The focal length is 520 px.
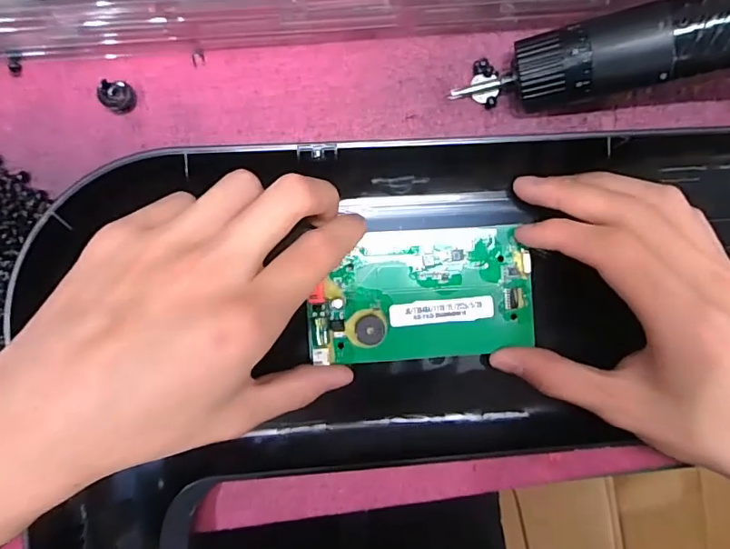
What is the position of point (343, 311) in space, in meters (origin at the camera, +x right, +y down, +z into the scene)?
(-0.010, 0.017, 0.245)

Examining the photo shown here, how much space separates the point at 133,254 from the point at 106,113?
0.310ft

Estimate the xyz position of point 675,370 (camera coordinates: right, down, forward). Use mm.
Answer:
(121, 37, 203)

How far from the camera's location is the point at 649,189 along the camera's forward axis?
0.732 ft

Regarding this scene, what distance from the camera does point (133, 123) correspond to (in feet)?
0.80

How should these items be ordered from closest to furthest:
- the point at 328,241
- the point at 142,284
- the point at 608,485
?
1. the point at 142,284
2. the point at 328,241
3. the point at 608,485

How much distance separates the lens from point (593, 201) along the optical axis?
0.22 m

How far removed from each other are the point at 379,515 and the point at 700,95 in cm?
37.2

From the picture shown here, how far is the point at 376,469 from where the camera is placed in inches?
10.35

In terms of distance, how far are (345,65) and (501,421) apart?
18.8cm

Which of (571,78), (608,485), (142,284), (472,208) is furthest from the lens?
(608,485)

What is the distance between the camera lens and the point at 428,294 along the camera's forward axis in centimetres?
24.7

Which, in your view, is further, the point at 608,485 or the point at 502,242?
the point at 608,485

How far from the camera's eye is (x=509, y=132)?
0.849ft

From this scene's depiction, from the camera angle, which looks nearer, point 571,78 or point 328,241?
point 328,241

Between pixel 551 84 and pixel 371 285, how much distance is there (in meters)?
0.12

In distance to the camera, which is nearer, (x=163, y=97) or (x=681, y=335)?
(x=681, y=335)

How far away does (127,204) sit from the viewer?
0.692 ft

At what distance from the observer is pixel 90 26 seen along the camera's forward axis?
0.731 ft

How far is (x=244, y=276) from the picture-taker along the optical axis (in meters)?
0.18

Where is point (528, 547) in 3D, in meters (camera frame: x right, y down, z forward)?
(0.195, 0.324, 0.619)

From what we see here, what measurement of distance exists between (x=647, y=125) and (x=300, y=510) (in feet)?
0.85

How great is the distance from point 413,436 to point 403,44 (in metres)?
0.19
